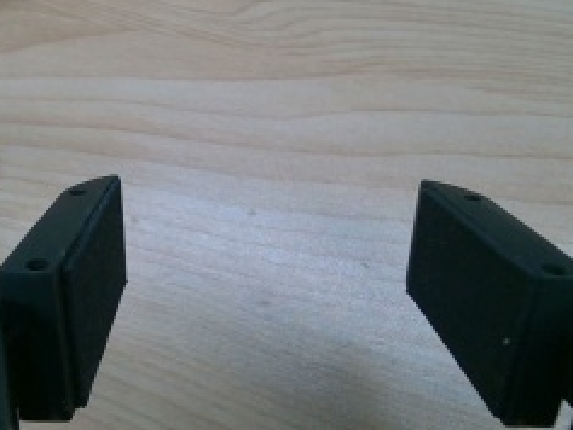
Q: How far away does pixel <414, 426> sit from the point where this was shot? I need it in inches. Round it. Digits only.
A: 5
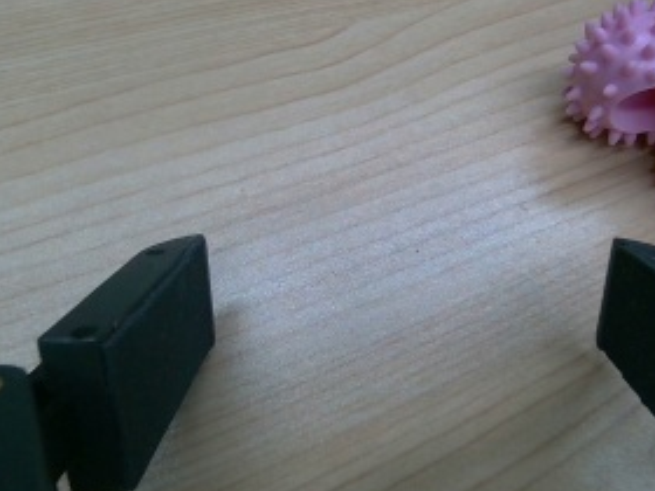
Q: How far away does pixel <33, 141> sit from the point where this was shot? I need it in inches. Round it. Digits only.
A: 5
